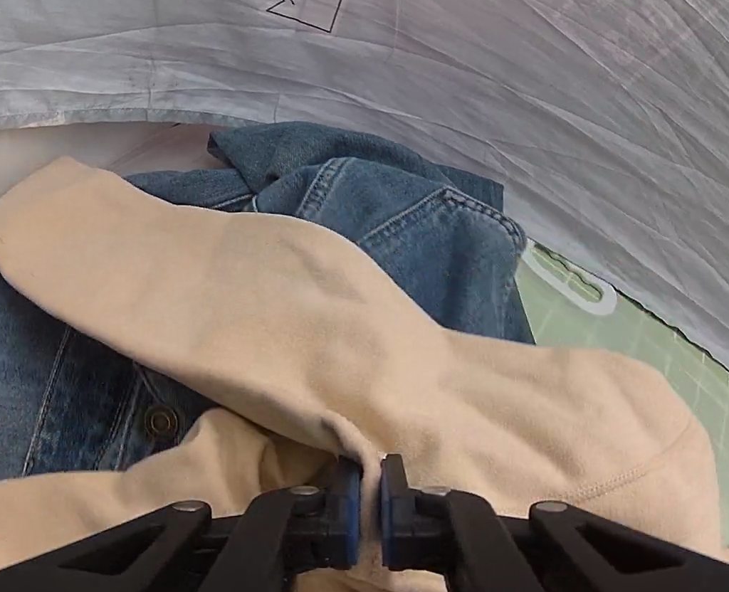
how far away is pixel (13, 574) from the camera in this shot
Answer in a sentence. The camera is separated from pixel (13, 574) by 5.8 cm.
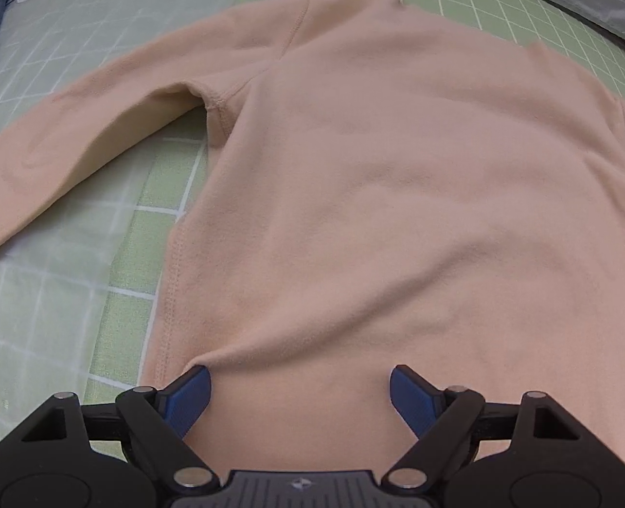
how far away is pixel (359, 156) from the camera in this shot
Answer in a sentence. The camera is separated from pixel (359, 156) by 19.6 cm.
